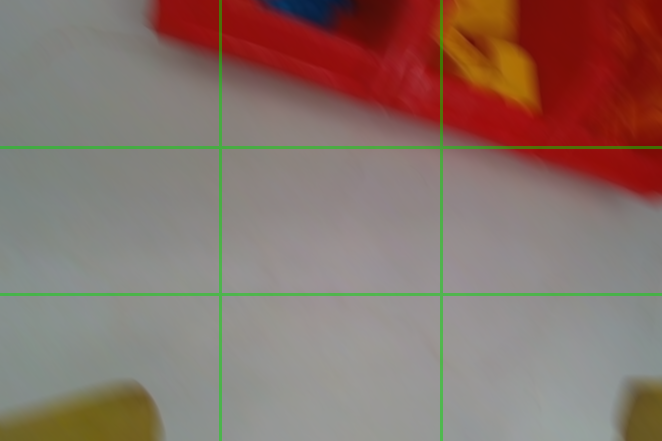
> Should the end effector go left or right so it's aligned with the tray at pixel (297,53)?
Should be left.
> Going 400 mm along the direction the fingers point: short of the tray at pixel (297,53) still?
Nope.
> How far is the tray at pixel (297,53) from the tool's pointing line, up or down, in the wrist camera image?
53 mm up in the wrist view.
